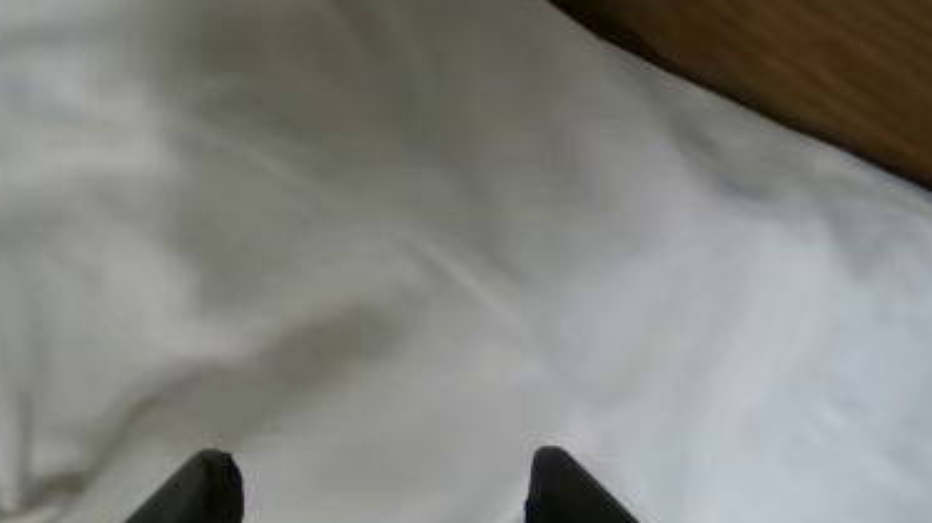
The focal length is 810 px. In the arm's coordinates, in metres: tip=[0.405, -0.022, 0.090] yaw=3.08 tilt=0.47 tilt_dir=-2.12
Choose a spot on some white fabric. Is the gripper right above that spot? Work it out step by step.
White fabric: pixel (315, 222)
Spot straight below the gripper: (266, 325)
Gap right in the picture ≈ 0.012 m
Gap up in the picture ≈ 0.024 m
Picture right, in the arm's axes = (cos(yaw), sin(yaw)) = (cos(3.08), sin(3.08)) = (-0.998, 0.062)
Picture up, in the arm's axes = (-sin(yaw), cos(yaw)) = (-0.062, -0.998)
Move = gap right * picture right + gap up * picture up = 0.012 * (-0.998, 0.062) + 0.024 * (-0.062, -0.998) = (-0.013, -0.023) m
New position = tip + move = (0.405, -0.022) + (-0.013, -0.023) = (0.392, -0.045) m
Distance to move = sqrt((-0.013)^2 + (-0.023)^2) = 0.026 m
Lined up (within 0.02 m)? 0.026 >= 0.02, so no
